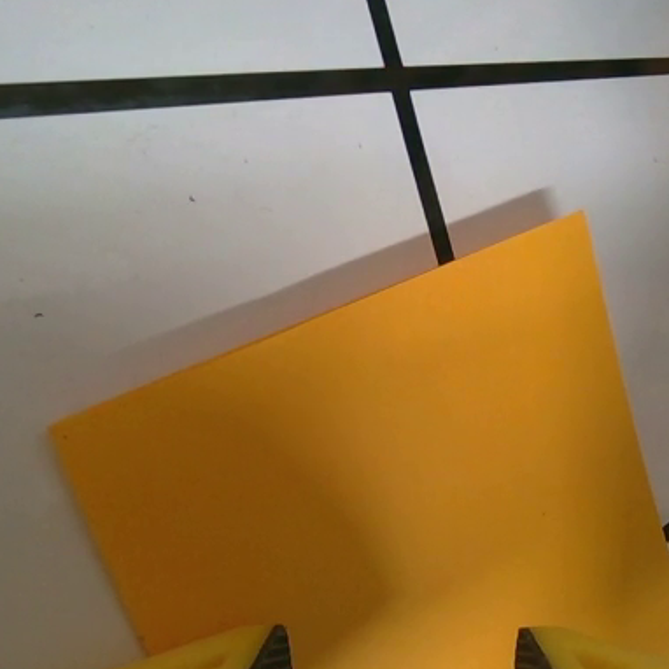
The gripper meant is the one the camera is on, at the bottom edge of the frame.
Q: How far back from the lens is the paper @ [380, 456]? I need it in millimetres. Just the number.
A: 107
Q: From the jaws, how far left or right is the paper @ [380, 456]? I need it in millimetres. Just the number. Use signs: + is left.
A: +3
